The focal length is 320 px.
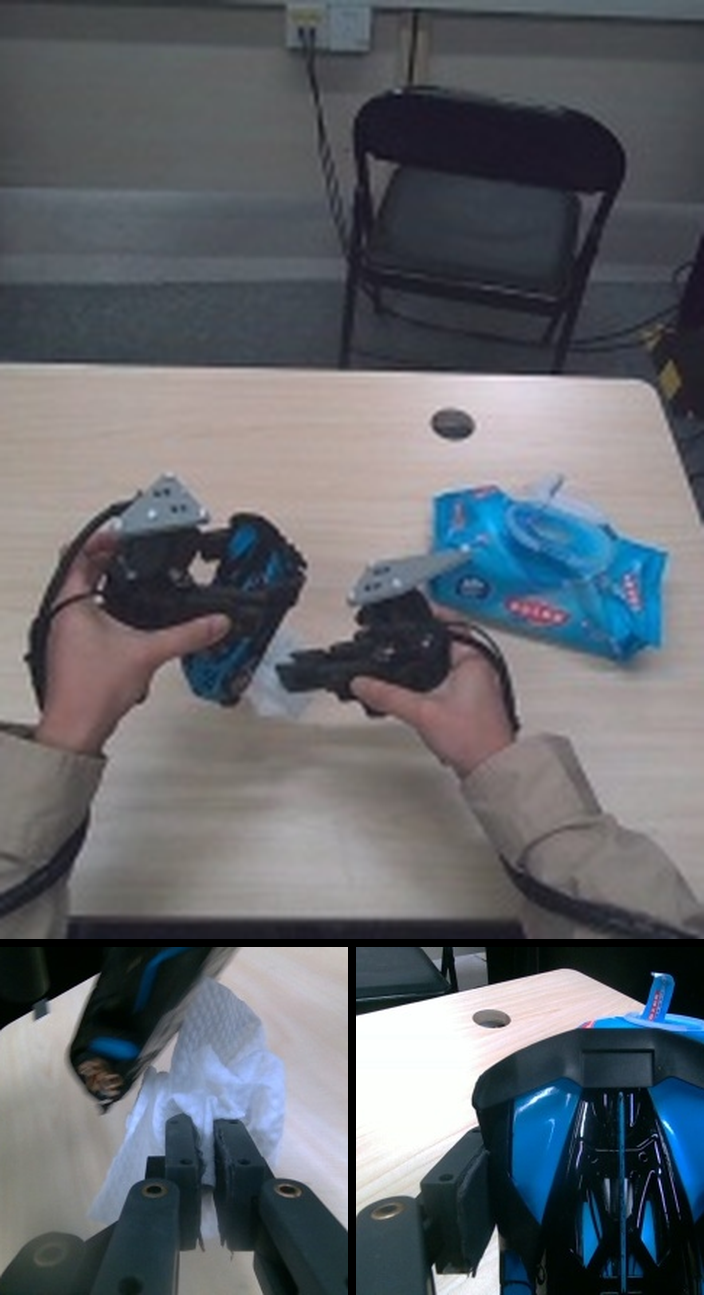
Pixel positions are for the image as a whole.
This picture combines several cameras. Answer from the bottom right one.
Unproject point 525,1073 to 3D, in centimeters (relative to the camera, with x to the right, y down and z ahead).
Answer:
(-0.1, -1.1, 7.3)

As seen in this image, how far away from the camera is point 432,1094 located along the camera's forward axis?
1.069ft

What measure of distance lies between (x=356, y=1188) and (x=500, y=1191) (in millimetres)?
210

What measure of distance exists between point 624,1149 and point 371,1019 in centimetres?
42.0

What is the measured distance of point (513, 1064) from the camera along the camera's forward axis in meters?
0.074

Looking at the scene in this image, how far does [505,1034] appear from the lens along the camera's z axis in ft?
1.356

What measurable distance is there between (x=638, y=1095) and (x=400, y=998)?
107.3 centimetres

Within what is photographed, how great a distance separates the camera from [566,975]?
1.866ft

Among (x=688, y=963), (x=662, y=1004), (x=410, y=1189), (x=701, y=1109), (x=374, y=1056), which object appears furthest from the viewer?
(x=688, y=963)

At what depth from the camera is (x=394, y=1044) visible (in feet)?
1.238

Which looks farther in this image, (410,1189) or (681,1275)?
(410,1189)

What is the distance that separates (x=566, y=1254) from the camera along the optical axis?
7.5 centimetres

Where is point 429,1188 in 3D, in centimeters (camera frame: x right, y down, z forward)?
(-2.0, 1.4, 6.9)

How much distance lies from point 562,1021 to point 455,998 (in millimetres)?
155

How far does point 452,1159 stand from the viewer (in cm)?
7.8

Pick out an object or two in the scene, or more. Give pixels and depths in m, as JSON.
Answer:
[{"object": "blue-and-black shoe", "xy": [542, 1127], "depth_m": 0.075}]

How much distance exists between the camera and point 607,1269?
0.072 metres

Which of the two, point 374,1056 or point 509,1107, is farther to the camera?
point 374,1056
